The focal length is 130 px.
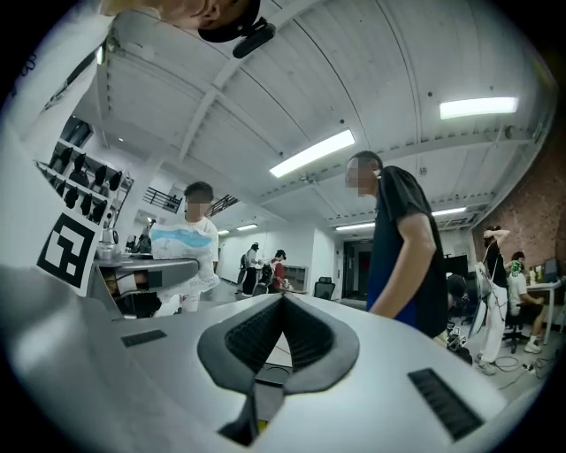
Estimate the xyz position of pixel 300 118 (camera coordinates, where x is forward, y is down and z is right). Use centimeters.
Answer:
(137.7, -131.9, 19.7)

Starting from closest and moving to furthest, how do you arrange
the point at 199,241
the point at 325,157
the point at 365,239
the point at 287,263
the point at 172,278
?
the point at 172,278 < the point at 199,241 < the point at 325,157 < the point at 287,263 < the point at 365,239

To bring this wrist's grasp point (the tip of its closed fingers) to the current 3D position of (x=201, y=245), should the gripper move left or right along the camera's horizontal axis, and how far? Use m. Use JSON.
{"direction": "left", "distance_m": 0.106}

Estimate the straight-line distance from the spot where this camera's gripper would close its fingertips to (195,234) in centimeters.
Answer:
13.2

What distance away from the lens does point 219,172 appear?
255.9cm

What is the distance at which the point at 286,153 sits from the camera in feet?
6.372

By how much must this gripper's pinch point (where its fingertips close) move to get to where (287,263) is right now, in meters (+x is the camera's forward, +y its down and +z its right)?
(3.388, 0.942, 0.106)

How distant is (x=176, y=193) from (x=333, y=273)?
351.31 inches

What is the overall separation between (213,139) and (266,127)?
920mm

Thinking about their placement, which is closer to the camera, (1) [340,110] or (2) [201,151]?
(1) [340,110]

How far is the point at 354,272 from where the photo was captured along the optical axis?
4547mm

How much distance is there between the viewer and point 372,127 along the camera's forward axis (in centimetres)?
126.0

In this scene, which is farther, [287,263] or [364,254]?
[364,254]

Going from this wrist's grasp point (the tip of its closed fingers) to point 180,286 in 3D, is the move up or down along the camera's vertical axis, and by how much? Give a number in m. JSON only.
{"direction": "down", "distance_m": 0.027}

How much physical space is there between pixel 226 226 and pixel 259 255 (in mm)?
2248

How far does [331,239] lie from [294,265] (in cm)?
146.6

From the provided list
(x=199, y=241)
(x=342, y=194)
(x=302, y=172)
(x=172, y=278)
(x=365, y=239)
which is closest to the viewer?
(x=172, y=278)

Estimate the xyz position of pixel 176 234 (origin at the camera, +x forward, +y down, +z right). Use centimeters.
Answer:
(14.7, 1.1, -14.0)

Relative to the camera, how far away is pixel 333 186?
98.83 inches

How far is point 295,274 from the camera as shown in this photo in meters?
3.217

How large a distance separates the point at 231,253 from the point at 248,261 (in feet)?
7.027

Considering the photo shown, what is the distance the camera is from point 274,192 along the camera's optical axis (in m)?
2.937

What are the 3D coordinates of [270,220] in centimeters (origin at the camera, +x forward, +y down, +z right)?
(451.1, -17.3, -47.3)

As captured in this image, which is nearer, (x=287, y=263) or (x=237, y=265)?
(x=287, y=263)

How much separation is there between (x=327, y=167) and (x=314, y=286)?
8.585ft

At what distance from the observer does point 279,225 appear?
419.0cm

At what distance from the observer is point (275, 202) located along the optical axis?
11.382 ft
